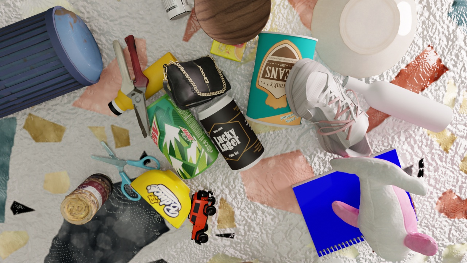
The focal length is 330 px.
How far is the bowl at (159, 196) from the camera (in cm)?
60.9
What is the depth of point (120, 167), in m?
0.634
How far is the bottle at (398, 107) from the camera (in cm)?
60.4
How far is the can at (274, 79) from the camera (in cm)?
56.8
